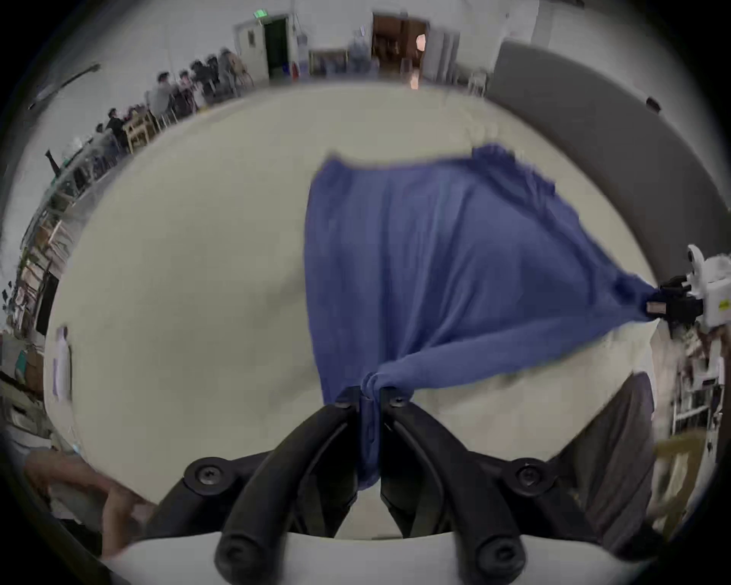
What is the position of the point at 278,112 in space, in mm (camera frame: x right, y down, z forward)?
(-271, -558, 479)

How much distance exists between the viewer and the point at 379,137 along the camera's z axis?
392 millimetres

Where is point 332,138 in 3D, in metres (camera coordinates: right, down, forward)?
(-0.072, -0.331, 0.382)

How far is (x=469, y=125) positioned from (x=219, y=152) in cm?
71.9

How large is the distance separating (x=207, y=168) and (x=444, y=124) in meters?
0.62

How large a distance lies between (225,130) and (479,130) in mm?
776

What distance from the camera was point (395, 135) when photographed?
39.7cm

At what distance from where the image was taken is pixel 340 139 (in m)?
0.38

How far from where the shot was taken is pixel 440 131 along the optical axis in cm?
43.5

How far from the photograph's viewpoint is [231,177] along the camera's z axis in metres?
0.33

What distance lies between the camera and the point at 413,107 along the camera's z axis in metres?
0.54

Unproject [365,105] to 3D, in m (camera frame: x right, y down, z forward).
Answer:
(-0.002, -0.586, 0.511)

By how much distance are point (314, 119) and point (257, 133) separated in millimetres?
151

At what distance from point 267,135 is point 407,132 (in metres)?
0.33

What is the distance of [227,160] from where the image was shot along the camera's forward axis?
1.116ft

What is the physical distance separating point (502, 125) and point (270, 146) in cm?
87.7

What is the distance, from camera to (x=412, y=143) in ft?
1.28

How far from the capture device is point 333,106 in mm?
502
